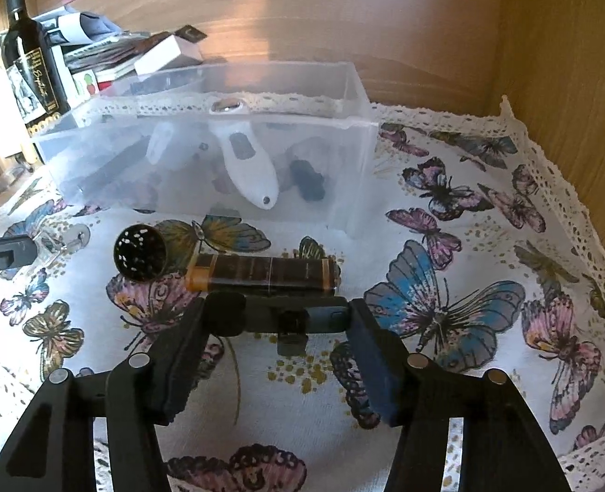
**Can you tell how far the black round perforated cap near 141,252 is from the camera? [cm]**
13.9 cm.

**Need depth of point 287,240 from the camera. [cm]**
16.9 cm.

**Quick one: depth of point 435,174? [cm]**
22.6 cm.

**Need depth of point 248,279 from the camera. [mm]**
140 mm.

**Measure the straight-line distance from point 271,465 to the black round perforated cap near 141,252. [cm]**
12.4 cm.

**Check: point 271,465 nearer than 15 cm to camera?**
Yes.

